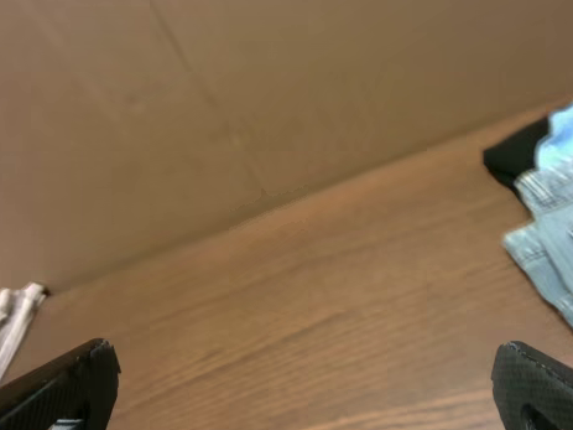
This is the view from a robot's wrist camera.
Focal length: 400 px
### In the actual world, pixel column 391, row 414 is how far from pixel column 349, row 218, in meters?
0.280 m

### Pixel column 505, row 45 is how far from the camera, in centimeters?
53.1 cm

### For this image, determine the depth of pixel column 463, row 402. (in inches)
12.6 in

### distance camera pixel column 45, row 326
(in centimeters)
71.4 cm

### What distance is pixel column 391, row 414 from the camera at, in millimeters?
339 mm

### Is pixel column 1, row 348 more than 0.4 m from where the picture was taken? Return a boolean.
true

